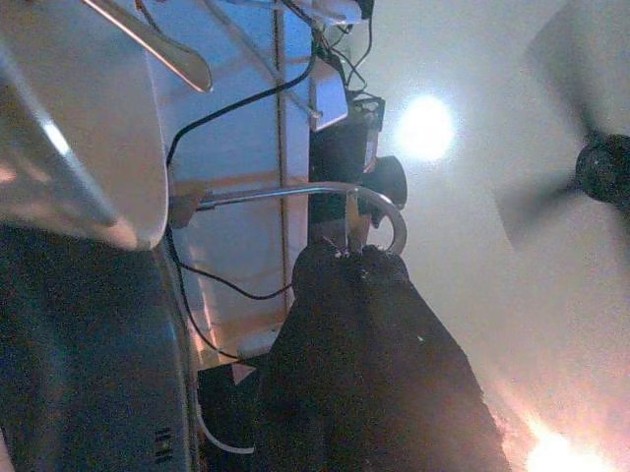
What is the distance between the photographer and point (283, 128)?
1.722 feet

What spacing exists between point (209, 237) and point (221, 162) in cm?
14.6

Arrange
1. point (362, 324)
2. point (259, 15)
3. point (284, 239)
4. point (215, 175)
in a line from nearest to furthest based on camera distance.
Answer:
point (362, 324) < point (259, 15) < point (215, 175) < point (284, 239)

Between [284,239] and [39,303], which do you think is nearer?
[39,303]

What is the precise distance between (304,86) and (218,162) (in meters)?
0.152

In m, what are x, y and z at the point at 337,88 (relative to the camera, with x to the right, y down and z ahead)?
(0.022, -0.182, 0.486)

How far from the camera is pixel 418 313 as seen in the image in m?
0.072

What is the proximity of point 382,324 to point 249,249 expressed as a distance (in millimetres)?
613

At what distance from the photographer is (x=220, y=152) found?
52.2 cm

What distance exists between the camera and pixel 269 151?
21.35 inches

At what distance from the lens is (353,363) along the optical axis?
0.062 meters

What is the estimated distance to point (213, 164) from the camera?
53.0 centimetres

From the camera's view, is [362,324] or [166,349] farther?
[166,349]

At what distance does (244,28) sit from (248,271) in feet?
1.315

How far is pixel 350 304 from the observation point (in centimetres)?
7.3

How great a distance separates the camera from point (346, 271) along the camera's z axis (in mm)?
83

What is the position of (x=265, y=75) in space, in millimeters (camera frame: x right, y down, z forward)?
(-64, -192, 470)

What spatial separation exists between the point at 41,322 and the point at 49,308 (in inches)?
0.71

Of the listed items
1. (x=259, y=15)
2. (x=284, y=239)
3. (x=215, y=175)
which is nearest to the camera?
(x=259, y=15)

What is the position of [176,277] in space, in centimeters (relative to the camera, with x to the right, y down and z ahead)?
(-20.5, 5.8, 57.2)

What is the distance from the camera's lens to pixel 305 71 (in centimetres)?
46.8

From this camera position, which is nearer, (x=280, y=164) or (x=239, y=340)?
(x=280, y=164)
